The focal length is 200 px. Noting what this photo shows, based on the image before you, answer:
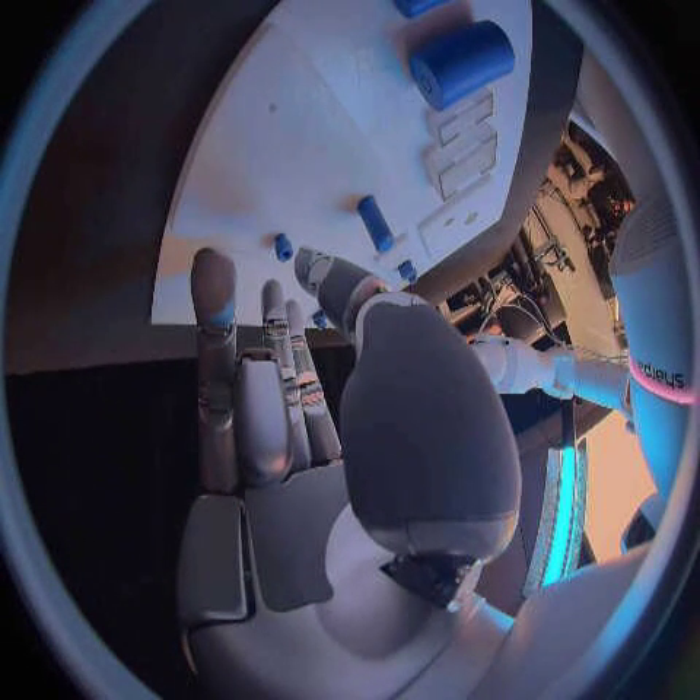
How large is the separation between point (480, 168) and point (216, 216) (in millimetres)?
236

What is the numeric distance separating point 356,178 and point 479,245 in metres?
0.39

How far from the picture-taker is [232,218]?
113 mm

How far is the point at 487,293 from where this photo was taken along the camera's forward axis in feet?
3.91

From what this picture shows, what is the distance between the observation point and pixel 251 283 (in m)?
0.18

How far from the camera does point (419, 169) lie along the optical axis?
0.473 ft

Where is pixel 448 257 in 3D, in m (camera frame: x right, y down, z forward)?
(0.208, -0.147, 0.353)

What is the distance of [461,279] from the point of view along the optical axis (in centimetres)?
55.0

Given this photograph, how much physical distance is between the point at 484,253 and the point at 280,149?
53.4 cm

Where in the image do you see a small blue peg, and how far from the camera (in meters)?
(375, 223), 0.139 meters

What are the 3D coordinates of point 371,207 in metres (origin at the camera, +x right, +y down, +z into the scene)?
(0.020, -0.089, 0.141)

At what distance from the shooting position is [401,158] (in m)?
0.13

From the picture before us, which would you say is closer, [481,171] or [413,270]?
[481,171]

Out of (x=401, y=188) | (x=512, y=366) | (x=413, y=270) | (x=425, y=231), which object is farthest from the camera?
(x=512, y=366)

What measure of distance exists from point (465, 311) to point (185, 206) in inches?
69.66

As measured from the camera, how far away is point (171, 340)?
189 mm

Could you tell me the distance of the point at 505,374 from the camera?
1.136 ft

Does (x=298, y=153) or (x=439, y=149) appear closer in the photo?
(x=298, y=153)
